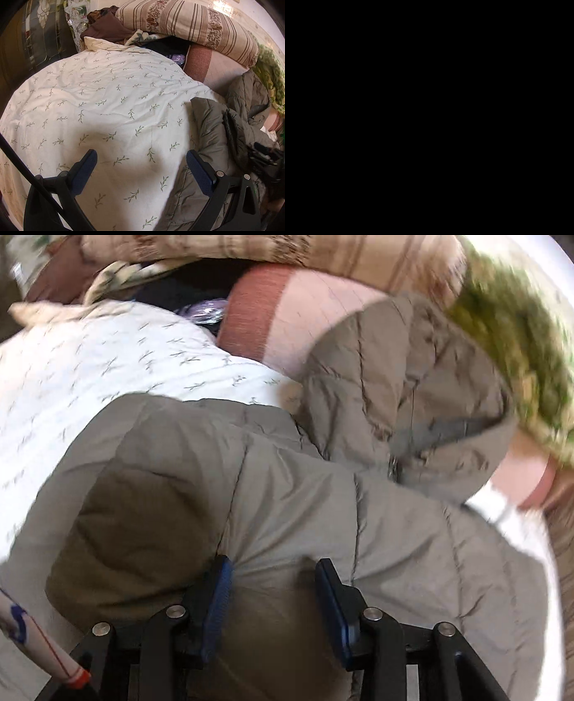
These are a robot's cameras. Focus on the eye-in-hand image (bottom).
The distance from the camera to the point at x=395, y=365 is 20.9 cm.
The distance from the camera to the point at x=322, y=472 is 15.4 cm.
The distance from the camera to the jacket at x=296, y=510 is 13.2 cm.
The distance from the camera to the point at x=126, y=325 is 32.5 cm.
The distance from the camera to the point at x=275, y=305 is 34.1 cm.
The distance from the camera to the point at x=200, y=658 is 5.3 cm.
